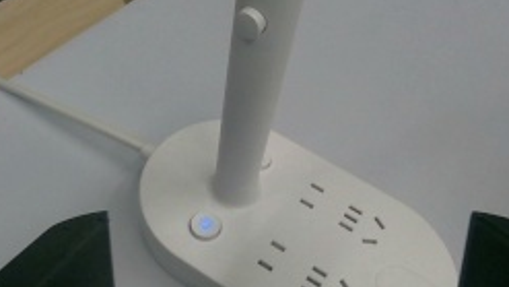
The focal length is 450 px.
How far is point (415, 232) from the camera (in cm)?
24.0
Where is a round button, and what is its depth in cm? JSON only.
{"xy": [207, 228], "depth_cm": 22.5}
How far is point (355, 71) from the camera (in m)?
0.350
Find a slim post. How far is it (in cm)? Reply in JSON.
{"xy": [256, 83], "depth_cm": 16.4}
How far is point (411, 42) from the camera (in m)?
0.378
